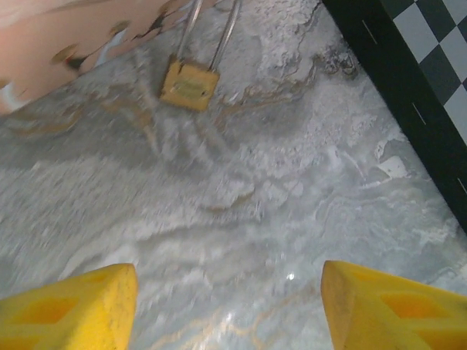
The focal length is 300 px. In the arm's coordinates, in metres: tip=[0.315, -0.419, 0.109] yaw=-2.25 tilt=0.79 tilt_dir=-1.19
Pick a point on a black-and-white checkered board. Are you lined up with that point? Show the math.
Black-and-white checkered board: pixel (421, 57)
Spot straight below the gripper: (161, 260)
Error right in the image: about 0.186 m
Error up in the image: about 0.147 m
Image right, in the arm's axes = (cos(yaw), sin(yaw)) = (cos(-2.25), sin(-2.25)) = (-0.628, -0.778)
Image up, in the arm's axes = (-sin(yaw), cos(yaw)) = (0.778, -0.628)
Move = error right * image right + error up * image up = 0.186 * (-0.628, -0.778) + 0.147 * (0.778, -0.628) = (-0.002, -0.237) m
New position = tip + move = (0.315, -0.419) + (-0.002, -0.237) = (0.313, -0.656) m
Distance to move = sqrt((-0.002)^2 + (-0.237)^2) = 0.237 m
Lined up (within 0.02 m)? 0.237 >= 0.02, so no
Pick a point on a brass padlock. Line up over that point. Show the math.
Brass padlock: pixel (190, 85)
Spot straight below the gripper: (161, 260)
Error right in the image: about 0.007 m
Error up in the image: about 0.095 m
Image right, in the arm's axes = (cos(yaw), sin(yaw)) = (cos(-2.25), sin(-2.25)) = (-0.628, -0.778)
Image up, in the arm's axes = (-sin(yaw), cos(yaw)) = (0.778, -0.628)
Move = error right * image right + error up * image up = 0.007 * (-0.628, -0.778) + 0.095 * (0.778, -0.628) = (0.070, -0.065) m
New position = tip + move = (0.315, -0.419) + (0.070, -0.065) = (0.385, -0.484) m
Distance to move = sqrt(0.070^2 + (-0.065)^2) = 0.096 m
Lined up already (within 0.02 m)? 0.096 >= 0.02, so no
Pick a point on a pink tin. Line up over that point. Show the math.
Pink tin: pixel (50, 42)
Spot straight below the gripper: (161, 260)
Error right in the image: about -0.060 m
Error up in the image: about 0.085 m
Image right, in the arm's axes = (cos(yaw), sin(yaw)) = (cos(-2.25), sin(-2.25)) = (-0.628, -0.778)
Image up, in the arm's axes = (-sin(yaw), cos(yaw)) = (0.778, -0.628)
Move = error right * image right + error up * image up = -0.060 * (-0.628, -0.778) + 0.085 * (0.778, -0.628) = (0.104, -0.007) m
New position = tip + move = (0.315, -0.419) + (0.104, -0.007) = (0.419, -0.426) m
Distance to move = sqrt(0.104^2 + (-0.007)^2) = 0.104 m
Lined up already (within 0.02 m)? 0.104 >= 0.02, so no
